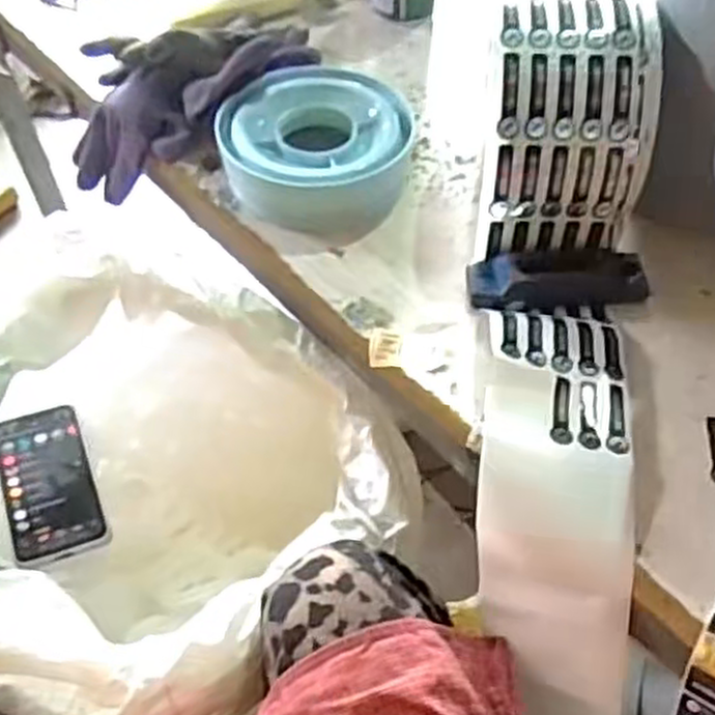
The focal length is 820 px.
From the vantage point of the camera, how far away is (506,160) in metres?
0.58

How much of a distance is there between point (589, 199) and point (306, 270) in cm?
21.4

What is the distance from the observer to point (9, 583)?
0.56m

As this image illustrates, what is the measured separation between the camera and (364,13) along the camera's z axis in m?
0.89

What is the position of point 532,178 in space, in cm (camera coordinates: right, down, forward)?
(12.3, -12.3, 58.7)

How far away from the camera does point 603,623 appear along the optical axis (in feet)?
1.59

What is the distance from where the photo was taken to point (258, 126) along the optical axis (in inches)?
27.07

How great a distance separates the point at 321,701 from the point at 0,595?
0.776 ft

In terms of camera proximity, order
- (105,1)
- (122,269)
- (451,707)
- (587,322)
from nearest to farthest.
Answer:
1. (451,707)
2. (587,322)
3. (122,269)
4. (105,1)

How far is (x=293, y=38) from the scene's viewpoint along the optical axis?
0.78 m

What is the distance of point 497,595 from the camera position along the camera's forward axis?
1.685ft

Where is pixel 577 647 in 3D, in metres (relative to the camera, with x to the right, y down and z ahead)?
(0.140, 0.183, 0.494)

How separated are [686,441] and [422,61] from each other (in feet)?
1.55

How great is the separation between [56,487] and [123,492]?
77mm

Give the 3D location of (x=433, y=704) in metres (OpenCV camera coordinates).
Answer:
(0.045, 0.203, 0.457)

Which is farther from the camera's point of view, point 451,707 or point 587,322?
point 587,322

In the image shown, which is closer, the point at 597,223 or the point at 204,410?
the point at 597,223

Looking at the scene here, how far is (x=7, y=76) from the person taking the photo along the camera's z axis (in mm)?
1086

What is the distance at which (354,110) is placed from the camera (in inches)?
27.49

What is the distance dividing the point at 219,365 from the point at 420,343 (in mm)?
250

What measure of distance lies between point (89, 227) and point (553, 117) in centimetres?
116.6

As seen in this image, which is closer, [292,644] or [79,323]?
[292,644]

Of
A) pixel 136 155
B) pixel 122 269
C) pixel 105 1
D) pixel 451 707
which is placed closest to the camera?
pixel 451 707
